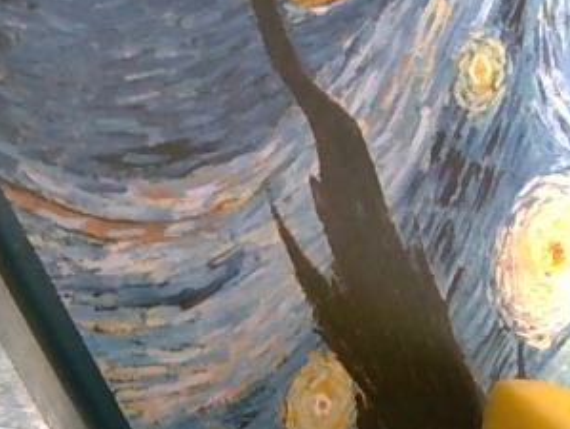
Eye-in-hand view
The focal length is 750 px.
Query: What's the z-distance of the point at <77, 126> from the camera?
A: 130 millimetres
B: 59 millimetres
C: 627 millimetres
D: 286 millimetres
Result: B
Query: What's the z-distance of the box located at <332, 155> from the camera?
A: 315 millimetres
B: 196 millimetres
C: 122 millimetres
D: 76 millimetres
Result: D
Query: What's the z-distance of the point at <422, 393> from the camera?
A: 401 millimetres
B: 92 millimetres
C: 193 millimetres
Result: B
Query: What's the z-distance of the point at <201, 96> from the camera?
A: 66 millimetres
B: 45 millimetres
C: 95 millimetres
Result: A
Query: What's the z-distance of the point at <277, 317> from the camera?
A: 46 millimetres
B: 77 millimetres
Result: B
Query: What's the z-distance of the point at <300, 105> from the camera?
A: 39 millimetres
B: 133 millimetres
C: 72 millimetres
Result: C
Query: Work out how far the point at <277, 317> is from the box located at <332, 155>.
A: 68 millimetres
B: 17 millimetres
C: 34 millimetres
Result: B
Query: How far is the point at <549, 155> from me, looking through this camera?
A: 10 millimetres
B: 22 millimetres
C: 47 millimetres
D: 99 millimetres
Result: D
